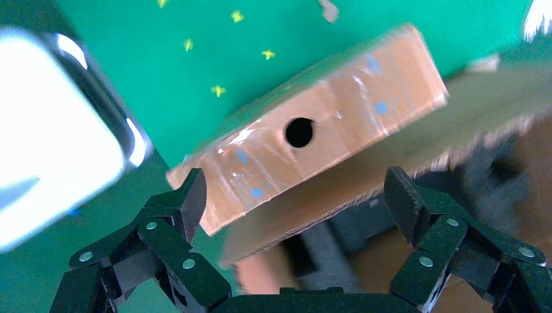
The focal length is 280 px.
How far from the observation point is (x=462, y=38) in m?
0.358

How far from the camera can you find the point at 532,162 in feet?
1.330

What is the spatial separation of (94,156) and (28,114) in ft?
0.349

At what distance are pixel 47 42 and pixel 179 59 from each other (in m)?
0.180

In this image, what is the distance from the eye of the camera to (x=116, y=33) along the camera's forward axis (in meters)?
0.373

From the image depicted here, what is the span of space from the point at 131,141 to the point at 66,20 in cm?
17.6

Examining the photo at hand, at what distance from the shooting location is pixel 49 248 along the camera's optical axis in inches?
19.79

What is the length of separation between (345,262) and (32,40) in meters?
0.564

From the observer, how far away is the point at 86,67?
0.390 metres

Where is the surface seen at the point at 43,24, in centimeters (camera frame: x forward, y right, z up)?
(37.3, -31.0, 17.9)

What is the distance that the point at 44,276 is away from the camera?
52.8 centimetres

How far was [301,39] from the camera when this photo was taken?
36.7 cm

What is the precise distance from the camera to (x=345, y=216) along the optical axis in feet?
1.499

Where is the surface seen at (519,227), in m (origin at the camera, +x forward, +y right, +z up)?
(0.442, 0.379, -0.106)

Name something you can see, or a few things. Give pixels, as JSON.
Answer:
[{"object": "carton wall", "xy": [371, 168]}]
